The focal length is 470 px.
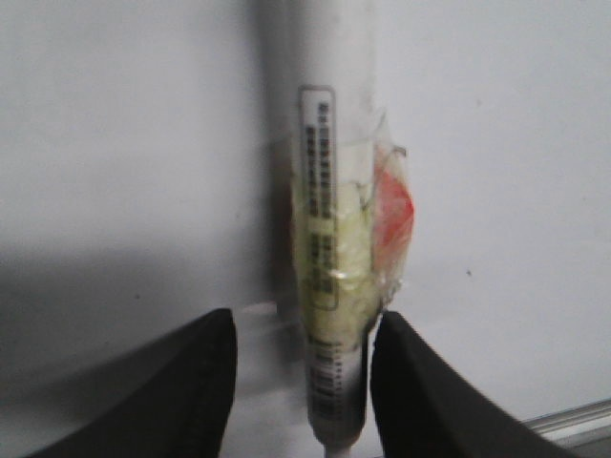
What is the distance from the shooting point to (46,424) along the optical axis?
0.119 meters

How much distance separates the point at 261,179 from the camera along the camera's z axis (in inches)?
4.05

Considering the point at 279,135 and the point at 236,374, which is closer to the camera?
the point at 279,135

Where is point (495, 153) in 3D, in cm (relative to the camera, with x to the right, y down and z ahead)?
(4.6, -1.4, 11.6)

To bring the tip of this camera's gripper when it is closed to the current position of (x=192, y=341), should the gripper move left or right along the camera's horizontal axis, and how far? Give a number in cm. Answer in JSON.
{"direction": "left", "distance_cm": 2.2}

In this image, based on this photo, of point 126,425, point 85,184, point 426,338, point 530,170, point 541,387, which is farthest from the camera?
point 541,387

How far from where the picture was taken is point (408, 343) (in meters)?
0.097

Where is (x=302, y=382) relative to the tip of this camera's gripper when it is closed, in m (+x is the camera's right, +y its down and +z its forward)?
(-0.001, 0.017, 0.020)

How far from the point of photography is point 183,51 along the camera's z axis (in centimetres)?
8.7

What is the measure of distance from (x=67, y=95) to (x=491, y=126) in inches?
3.57

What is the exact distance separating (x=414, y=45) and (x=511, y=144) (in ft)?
0.125

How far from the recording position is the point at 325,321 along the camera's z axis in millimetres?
94

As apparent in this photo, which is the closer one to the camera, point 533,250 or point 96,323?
point 96,323

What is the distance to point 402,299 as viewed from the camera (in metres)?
0.131

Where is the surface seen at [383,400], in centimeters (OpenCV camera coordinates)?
(1.8, 4.5, 11.3)

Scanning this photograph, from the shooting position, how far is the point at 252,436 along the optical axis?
0.467 ft

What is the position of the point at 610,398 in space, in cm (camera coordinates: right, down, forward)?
(12.2, 7.5, 18.9)

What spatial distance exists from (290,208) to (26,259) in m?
0.056

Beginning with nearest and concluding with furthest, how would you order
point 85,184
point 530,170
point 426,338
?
point 85,184
point 530,170
point 426,338

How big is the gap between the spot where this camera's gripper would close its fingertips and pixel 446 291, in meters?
0.045

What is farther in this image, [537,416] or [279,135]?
[537,416]

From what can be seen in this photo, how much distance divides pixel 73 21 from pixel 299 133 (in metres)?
0.043

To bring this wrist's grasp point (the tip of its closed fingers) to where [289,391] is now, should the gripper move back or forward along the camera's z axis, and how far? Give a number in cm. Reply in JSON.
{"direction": "forward", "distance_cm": 2.1}

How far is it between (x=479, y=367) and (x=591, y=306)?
4.2 cm

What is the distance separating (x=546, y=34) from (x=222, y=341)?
99 millimetres

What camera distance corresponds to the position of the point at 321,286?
0.296ft

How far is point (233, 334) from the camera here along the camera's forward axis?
0.377ft
